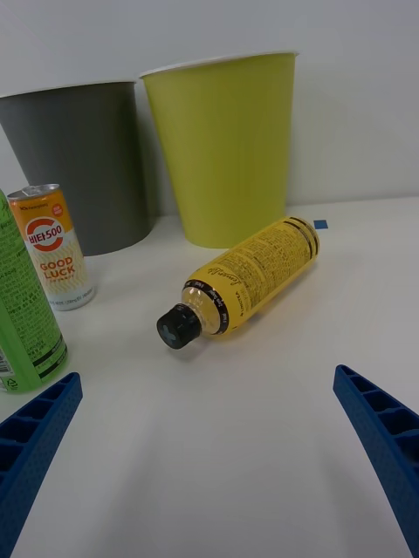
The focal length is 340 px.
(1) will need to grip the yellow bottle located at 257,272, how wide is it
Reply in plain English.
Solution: Approximately 61 mm.
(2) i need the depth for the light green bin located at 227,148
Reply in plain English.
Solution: Looks like 413 mm.
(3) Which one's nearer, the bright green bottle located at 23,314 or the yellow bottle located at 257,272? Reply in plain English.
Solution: Going with the bright green bottle.
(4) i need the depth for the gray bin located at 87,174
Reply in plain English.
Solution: Its depth is about 469 mm.
